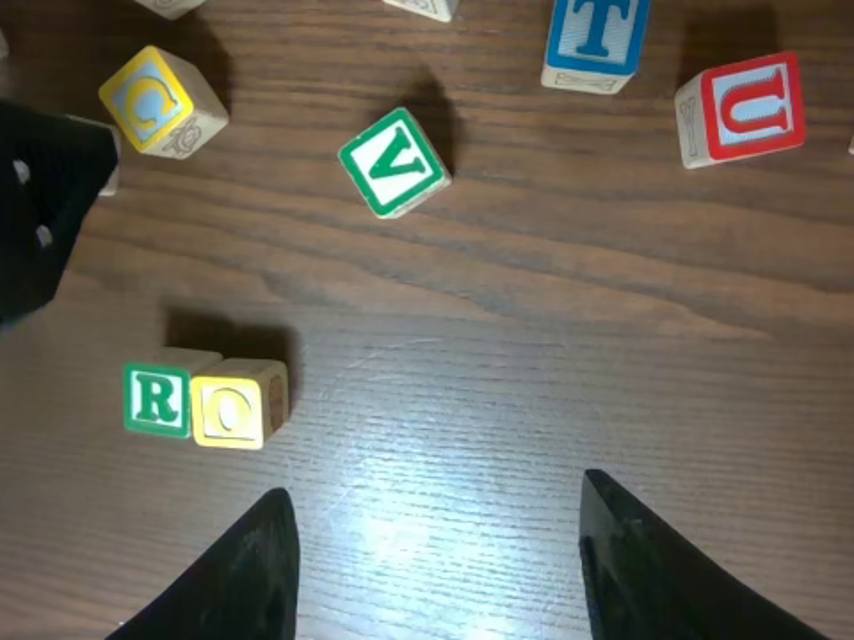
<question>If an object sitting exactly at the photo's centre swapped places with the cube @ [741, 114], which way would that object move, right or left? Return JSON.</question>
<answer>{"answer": "right"}</answer>
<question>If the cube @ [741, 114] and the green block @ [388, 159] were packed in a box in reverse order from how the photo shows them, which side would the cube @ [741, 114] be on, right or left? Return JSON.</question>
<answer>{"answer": "left"}</answer>
